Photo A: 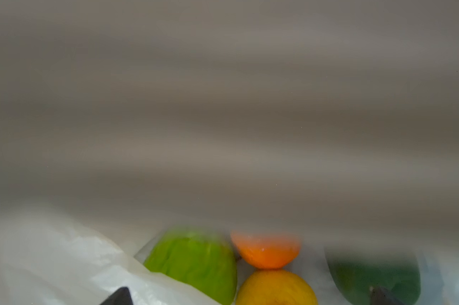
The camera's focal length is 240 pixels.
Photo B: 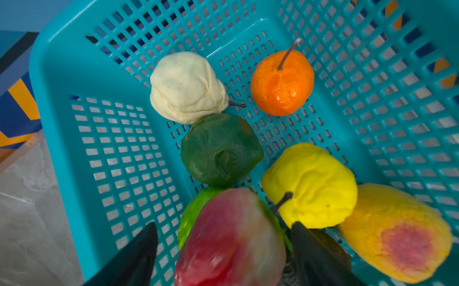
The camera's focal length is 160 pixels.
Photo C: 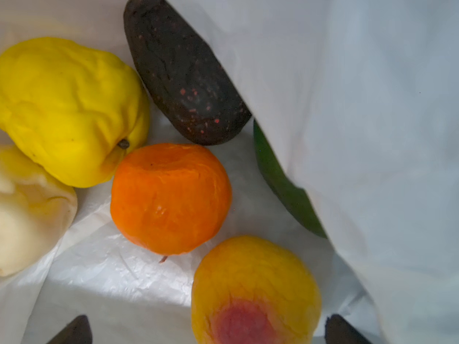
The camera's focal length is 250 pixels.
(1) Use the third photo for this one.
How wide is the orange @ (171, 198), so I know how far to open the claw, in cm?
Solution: approx. 6 cm
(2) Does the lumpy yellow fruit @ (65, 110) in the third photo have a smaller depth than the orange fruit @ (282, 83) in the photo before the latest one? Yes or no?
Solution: yes
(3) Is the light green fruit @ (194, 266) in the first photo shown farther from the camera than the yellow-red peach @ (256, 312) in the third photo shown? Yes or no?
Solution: yes
